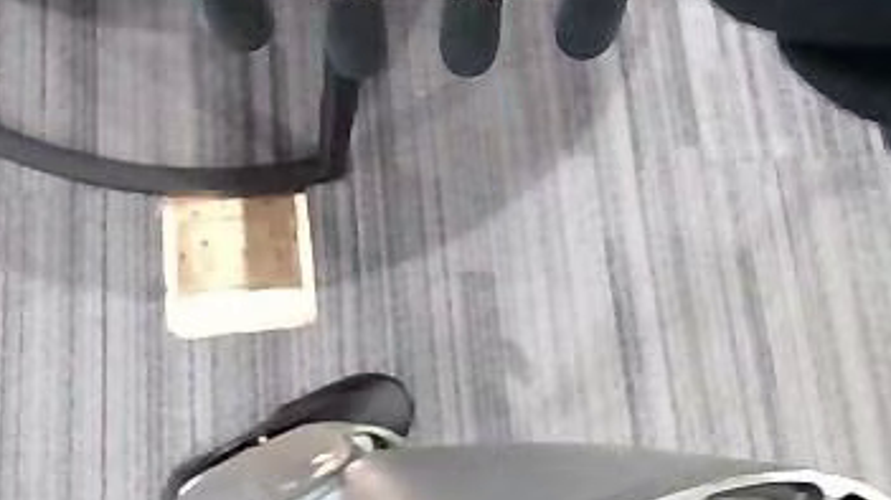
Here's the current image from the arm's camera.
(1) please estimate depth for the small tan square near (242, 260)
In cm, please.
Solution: 58.6 centimeters
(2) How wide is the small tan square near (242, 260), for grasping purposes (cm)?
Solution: 11.1 centimeters
